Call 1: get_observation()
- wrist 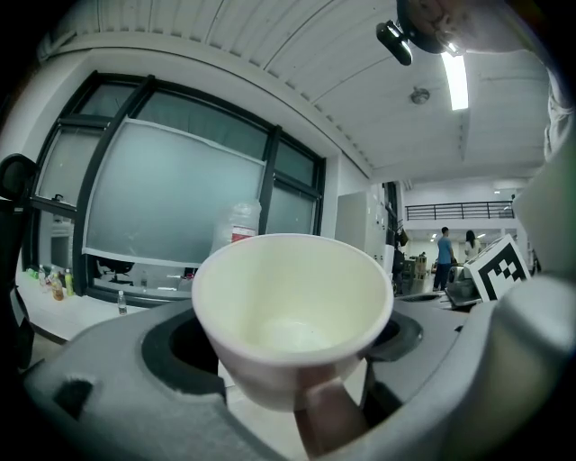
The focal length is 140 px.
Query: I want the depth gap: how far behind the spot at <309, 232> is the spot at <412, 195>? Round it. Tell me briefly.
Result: About 369 cm further away.
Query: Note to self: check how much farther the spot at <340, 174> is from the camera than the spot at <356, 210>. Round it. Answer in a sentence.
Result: My estimate is 30 cm.
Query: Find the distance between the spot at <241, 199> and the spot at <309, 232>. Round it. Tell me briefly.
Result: Estimated: 101 cm.
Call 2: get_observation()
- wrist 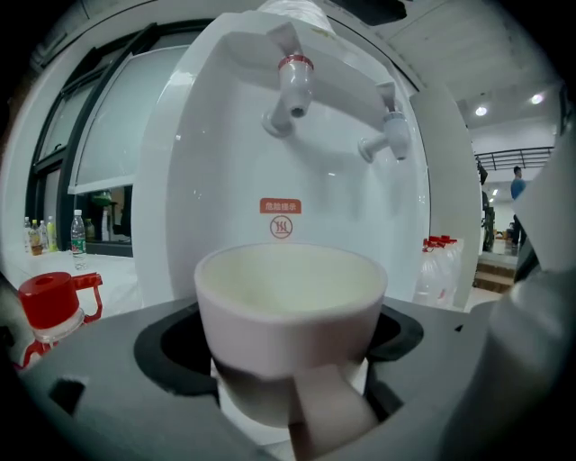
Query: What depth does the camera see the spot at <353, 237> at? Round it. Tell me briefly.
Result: Depth: 14 cm.
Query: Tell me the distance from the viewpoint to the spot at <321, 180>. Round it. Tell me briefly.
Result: Somewhere near 11 cm.
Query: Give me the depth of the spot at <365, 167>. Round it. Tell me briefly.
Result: Close to 14 cm.
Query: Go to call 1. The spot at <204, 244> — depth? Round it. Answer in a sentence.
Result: The camera is 111 cm from the spot at <204, 244>.
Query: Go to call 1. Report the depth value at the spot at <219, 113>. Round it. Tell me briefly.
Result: 117 cm, roughly.
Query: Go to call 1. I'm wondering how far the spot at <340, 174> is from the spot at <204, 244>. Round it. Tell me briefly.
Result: Roughly 190 cm.
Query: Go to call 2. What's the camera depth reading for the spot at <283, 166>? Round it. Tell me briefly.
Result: 13 cm or so.
